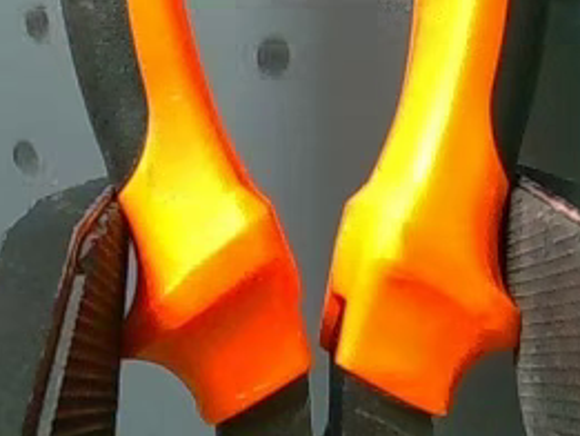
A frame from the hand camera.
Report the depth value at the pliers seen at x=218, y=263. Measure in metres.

around 0.084 metres

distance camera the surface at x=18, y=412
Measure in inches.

around 2.5 inches

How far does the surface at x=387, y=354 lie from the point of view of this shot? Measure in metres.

around 0.088 metres

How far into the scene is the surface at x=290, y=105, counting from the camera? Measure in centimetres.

around 14.5 centimetres

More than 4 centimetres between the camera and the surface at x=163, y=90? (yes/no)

yes

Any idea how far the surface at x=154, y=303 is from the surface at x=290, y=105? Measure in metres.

around 0.068 metres

